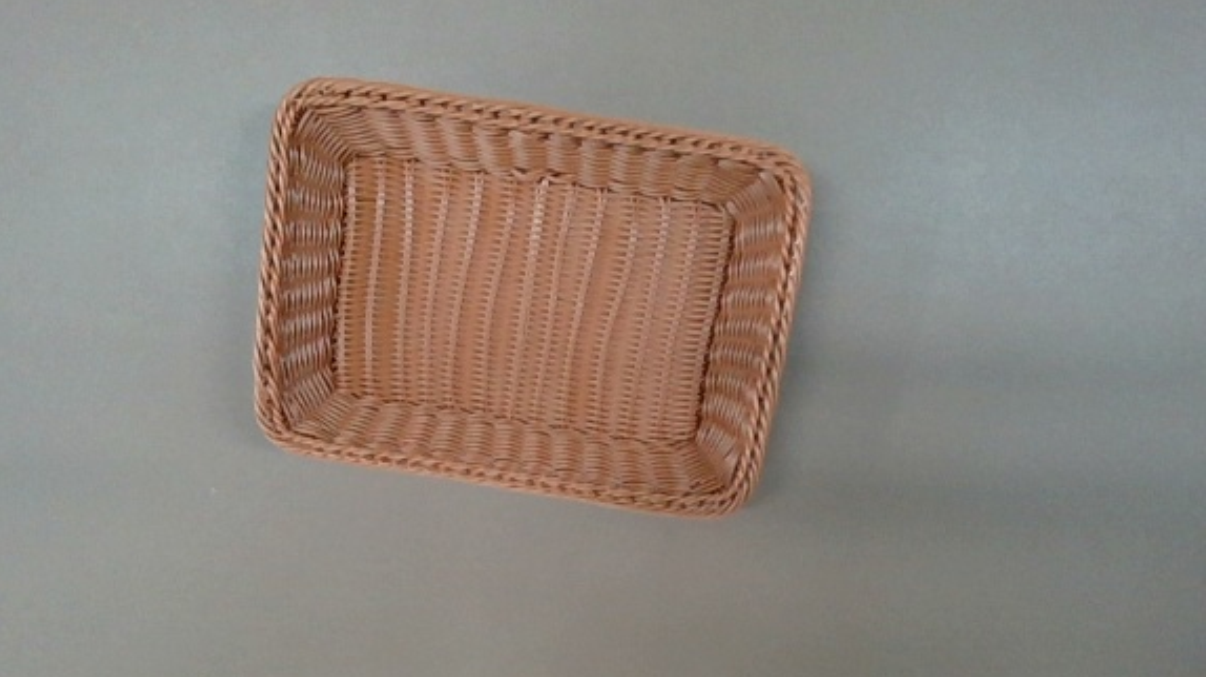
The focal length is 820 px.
How long do you think the brown wicker basket is?

It measures roughly 34.3 centimeters.

How far is the brown wicker basket from where the picture was taken?

The camera is 58.2 centimeters from the brown wicker basket.

Looking at the brown wicker basket, how wide is it?

That'd be about 24.1 centimeters.

